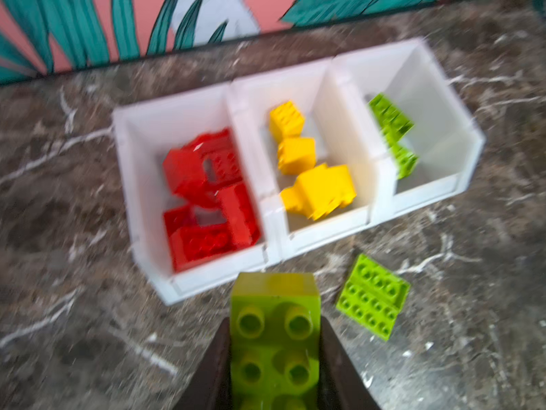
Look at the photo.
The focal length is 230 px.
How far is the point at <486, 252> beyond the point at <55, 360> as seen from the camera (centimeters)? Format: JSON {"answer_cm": 5.9}
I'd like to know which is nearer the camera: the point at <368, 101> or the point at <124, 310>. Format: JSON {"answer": "point at <124, 310>"}
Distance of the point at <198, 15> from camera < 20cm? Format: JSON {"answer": false}
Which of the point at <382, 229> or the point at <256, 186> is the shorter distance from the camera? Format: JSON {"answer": "point at <256, 186>"}
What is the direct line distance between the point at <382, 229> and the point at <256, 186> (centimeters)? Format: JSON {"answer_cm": 18.0}
